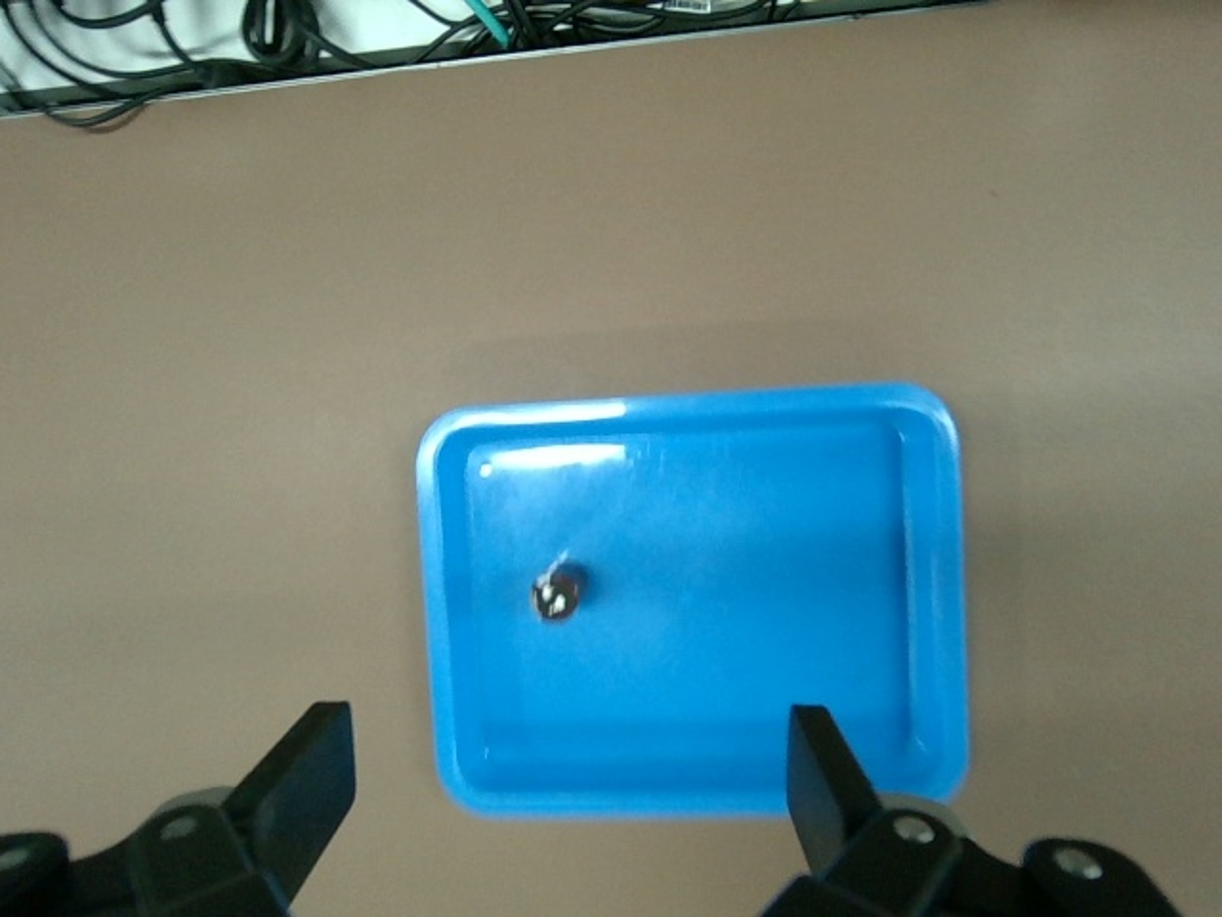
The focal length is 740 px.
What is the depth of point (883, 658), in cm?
47.7
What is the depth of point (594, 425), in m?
0.466
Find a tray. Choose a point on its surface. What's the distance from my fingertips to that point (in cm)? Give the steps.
Where the fingertips would meet: at (570, 746), depth ≈ 16.4 cm
Tray: at (764, 574), depth ≈ 48.1 cm
Ahead = object depth - fingertip depth = 48.1 - 16.4 = 31.7 cm
Right of the fingertips ≈ 10.6 cm
Down from the fingertips ≈ 0.7 cm
Total distance = sqrt(ahead^2 + right^2 + down^2) = sqrt(31.7^2 + 10.6^2 + 0.7^2) = 33.4 cm
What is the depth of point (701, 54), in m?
0.473
